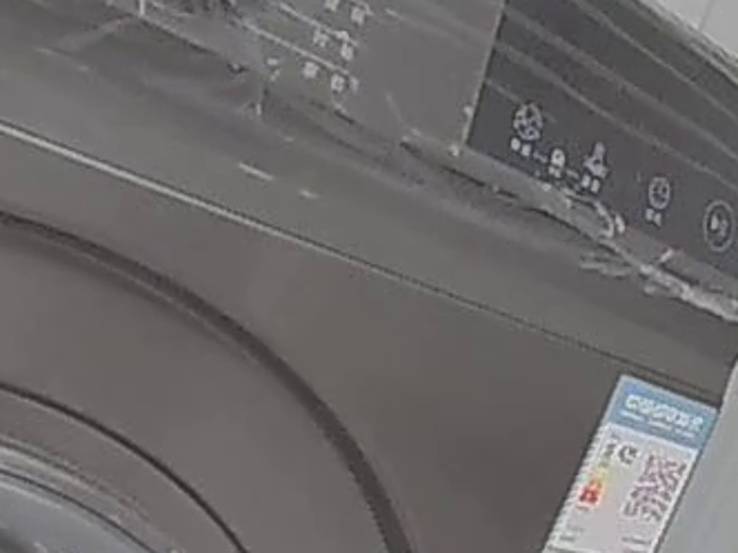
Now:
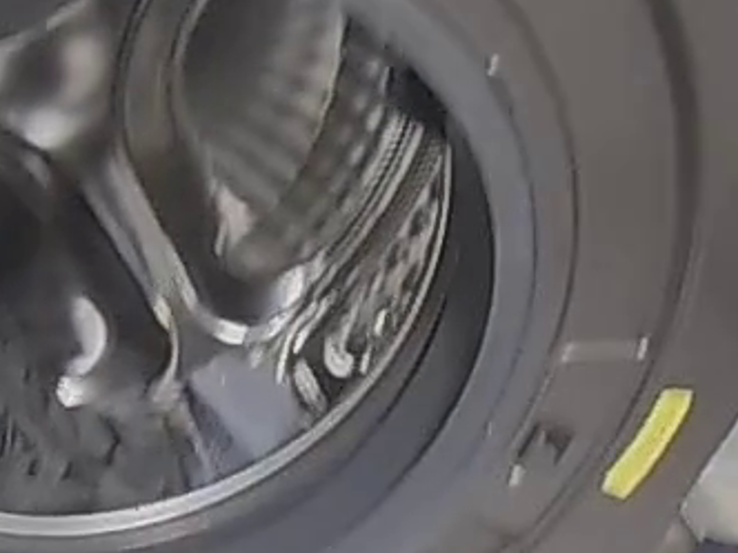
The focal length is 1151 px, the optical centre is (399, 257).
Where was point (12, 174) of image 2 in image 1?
out of view
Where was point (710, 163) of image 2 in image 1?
out of view
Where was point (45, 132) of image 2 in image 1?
out of view
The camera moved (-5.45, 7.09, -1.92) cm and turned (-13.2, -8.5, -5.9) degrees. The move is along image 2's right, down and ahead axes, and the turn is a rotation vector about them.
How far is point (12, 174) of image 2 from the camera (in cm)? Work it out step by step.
Match in image 1: out of view, so can't triangulate
Depth by eye ≈ 66.7 cm
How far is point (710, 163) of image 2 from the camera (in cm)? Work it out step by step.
Match in image 1: out of view, so can't triangulate
Depth by eye ≈ 45.1 cm
